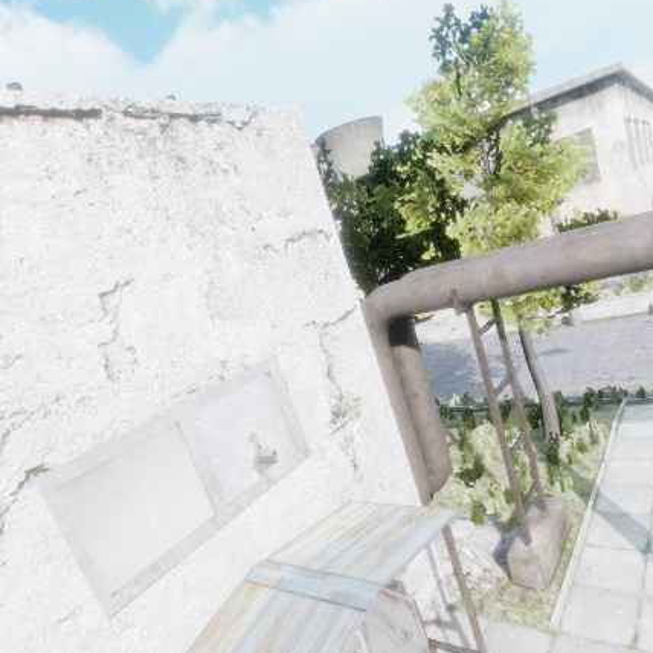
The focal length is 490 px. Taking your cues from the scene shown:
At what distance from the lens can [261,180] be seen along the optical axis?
6.05 meters

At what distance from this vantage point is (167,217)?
5010 mm

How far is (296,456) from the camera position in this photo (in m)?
5.80

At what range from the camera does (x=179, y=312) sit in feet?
16.2

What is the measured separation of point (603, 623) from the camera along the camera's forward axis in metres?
6.39

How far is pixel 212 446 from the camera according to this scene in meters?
20.7

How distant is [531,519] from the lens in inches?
324

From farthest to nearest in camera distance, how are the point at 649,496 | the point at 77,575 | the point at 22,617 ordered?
the point at 649,496 → the point at 77,575 → the point at 22,617

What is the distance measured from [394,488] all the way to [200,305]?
402 centimetres

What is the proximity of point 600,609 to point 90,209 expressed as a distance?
27.2ft

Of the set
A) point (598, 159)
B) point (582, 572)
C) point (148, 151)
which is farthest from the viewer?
point (598, 159)

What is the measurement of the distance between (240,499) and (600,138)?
25.7 meters

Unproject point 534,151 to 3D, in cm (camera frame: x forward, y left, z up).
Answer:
(1068, -457, 377)

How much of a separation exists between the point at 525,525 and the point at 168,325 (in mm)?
6446

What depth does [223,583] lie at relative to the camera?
15.6ft

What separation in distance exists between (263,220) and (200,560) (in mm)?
3763

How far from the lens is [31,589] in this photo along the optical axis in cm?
361

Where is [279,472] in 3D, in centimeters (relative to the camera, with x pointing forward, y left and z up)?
(557, 52, -170)

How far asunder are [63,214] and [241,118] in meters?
2.53

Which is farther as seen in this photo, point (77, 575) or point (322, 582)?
point (322, 582)

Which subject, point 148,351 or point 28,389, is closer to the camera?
point 28,389

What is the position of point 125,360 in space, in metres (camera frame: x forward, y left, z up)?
(4.44, 1.75, -0.32)

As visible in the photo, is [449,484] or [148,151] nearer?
[148,151]
